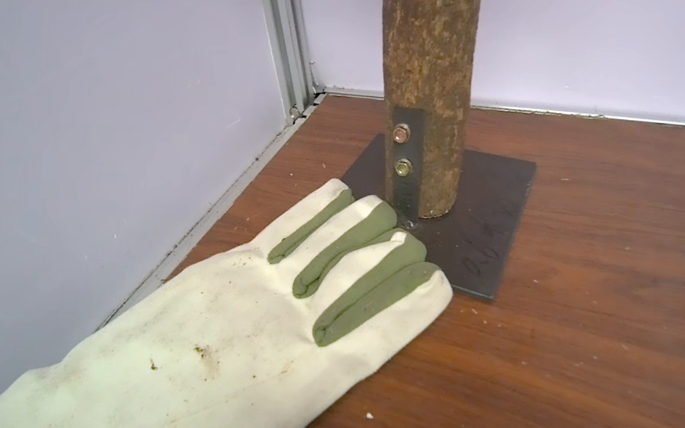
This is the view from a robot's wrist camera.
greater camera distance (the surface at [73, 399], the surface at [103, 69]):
The surface at [103, 69].
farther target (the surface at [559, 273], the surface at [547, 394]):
The surface at [559, 273].
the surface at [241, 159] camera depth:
42.1 centimeters.
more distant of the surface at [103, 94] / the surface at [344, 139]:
The surface at [344, 139].
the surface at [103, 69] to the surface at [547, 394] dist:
33.3 centimeters.
